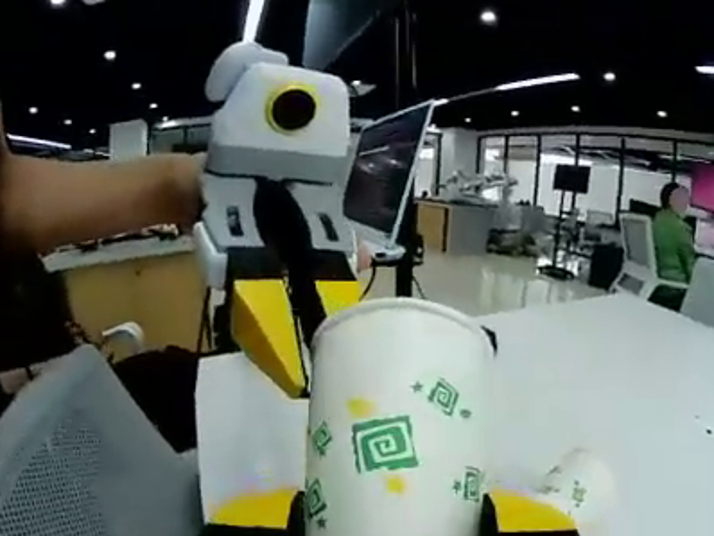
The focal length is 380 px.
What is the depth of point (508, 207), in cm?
498.0
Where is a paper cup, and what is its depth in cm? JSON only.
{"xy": [400, 366], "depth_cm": 10.7}
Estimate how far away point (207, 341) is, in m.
1.89
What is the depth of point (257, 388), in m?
0.48
